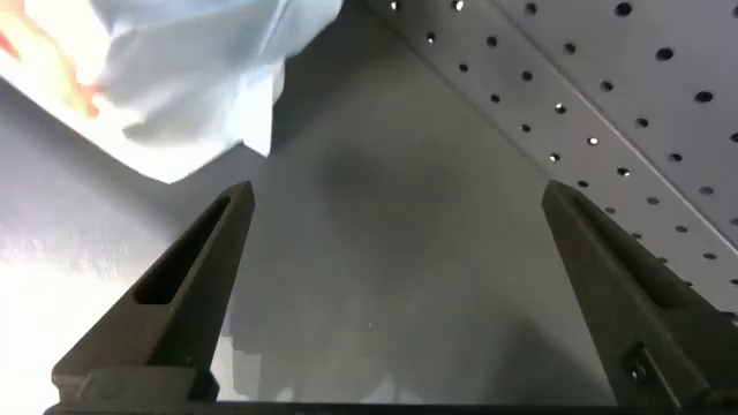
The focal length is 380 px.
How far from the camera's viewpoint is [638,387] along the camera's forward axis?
79mm

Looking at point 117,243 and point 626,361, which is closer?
point 626,361

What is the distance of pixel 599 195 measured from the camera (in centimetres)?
21.7

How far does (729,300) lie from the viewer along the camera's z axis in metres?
0.219

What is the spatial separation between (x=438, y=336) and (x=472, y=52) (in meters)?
0.145

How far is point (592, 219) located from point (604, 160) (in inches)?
4.70

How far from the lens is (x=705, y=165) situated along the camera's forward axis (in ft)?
0.558

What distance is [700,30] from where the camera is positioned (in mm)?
136

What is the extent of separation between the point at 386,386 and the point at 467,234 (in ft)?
0.274

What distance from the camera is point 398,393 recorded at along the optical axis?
16.4cm

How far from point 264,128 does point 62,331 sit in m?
0.103

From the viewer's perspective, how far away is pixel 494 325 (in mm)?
186

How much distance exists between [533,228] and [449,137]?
0.069 metres

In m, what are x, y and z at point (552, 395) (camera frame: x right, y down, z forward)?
(0.096, 0.096, 0.191)

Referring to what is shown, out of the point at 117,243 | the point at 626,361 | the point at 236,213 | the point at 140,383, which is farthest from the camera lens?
the point at 117,243

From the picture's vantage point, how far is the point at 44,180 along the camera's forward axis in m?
0.137

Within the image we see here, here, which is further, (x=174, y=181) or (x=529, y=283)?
(x=529, y=283)

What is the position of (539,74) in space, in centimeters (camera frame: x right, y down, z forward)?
(8.7, -6.7, 18.5)

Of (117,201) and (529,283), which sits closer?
(117,201)

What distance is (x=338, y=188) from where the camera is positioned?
177 millimetres

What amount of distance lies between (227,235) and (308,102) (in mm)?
99

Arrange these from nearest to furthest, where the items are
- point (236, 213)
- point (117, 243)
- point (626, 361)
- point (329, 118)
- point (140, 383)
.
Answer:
point (140, 383), point (626, 361), point (236, 213), point (117, 243), point (329, 118)

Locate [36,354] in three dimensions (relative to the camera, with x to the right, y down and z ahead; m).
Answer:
(-0.111, 0.049, 0.127)
